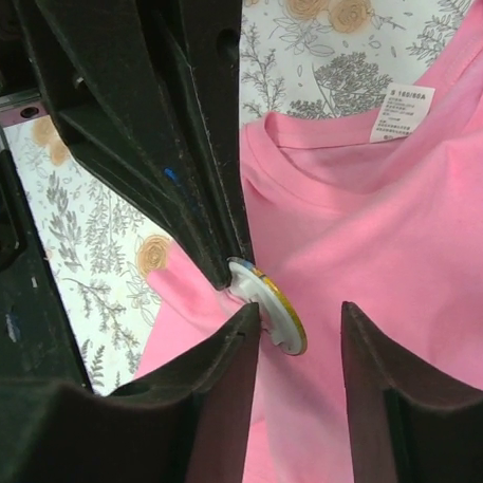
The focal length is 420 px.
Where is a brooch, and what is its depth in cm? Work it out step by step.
Pixel: (273, 304)
Edges: (229, 262), (305, 349)
Size in the image = √((305 − 229)² + (349 − 262)²) = 116 px
Physical size ≈ 4.2 cm
Distance from the camera = focal length × physical size / size in the image = 420 × 4.2 / 116 = 15.2 cm
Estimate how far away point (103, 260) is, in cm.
36.9
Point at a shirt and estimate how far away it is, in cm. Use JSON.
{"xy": [472, 211], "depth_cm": 24.0}
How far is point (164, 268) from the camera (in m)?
0.327
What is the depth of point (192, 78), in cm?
11.4
